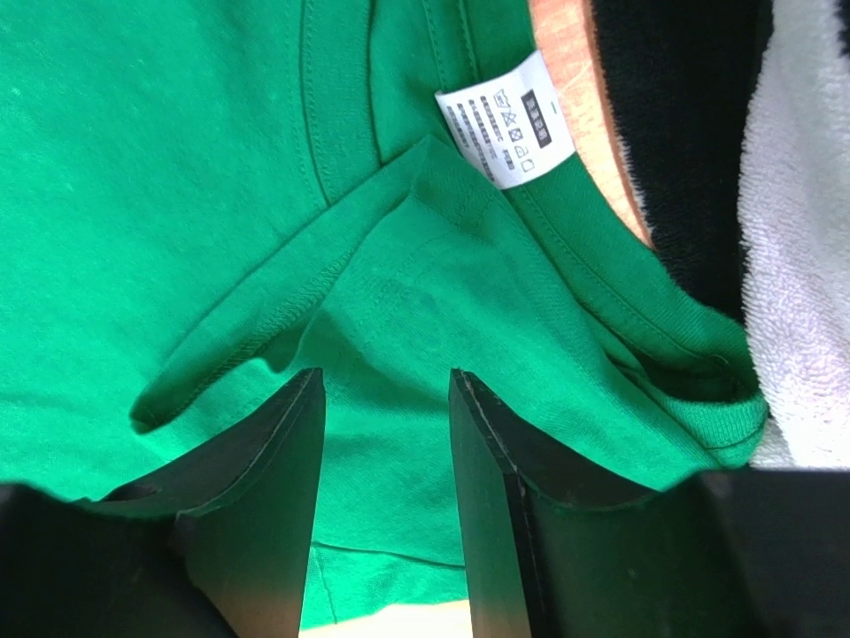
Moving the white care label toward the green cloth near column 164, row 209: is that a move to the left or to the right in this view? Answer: left
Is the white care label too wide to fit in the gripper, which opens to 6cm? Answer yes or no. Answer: no
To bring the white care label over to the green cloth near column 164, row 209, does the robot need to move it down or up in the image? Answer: down
